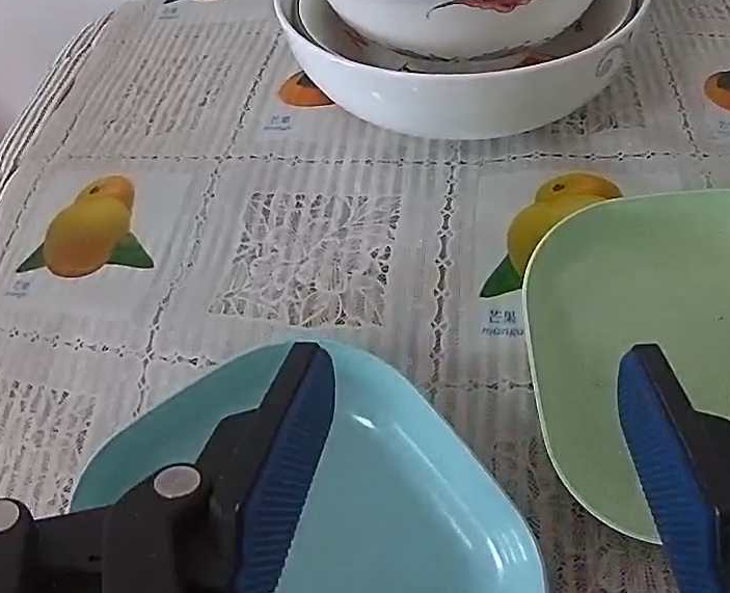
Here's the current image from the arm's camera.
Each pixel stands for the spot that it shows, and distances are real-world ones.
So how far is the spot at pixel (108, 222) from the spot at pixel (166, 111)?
Roughly 8.7 centimeters.
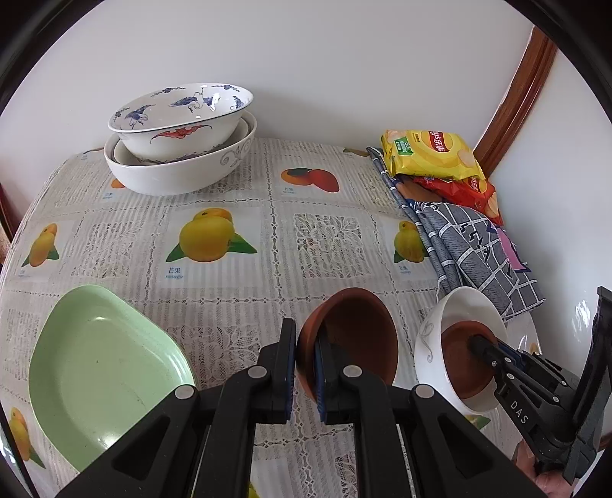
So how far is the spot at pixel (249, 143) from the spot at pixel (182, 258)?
Roughly 14.3 centimeters.
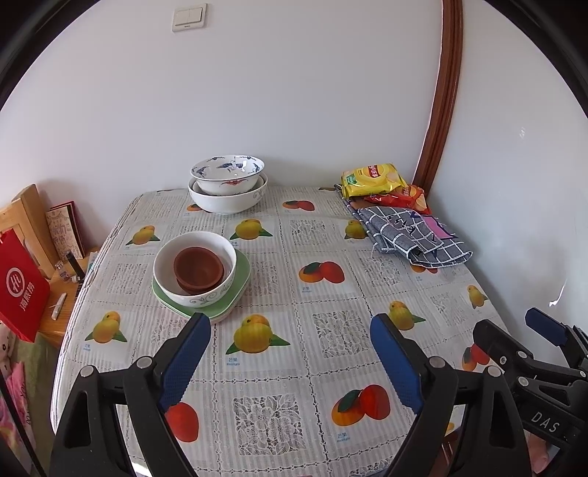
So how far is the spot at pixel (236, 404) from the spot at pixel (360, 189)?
Roughly 56.9 centimeters.
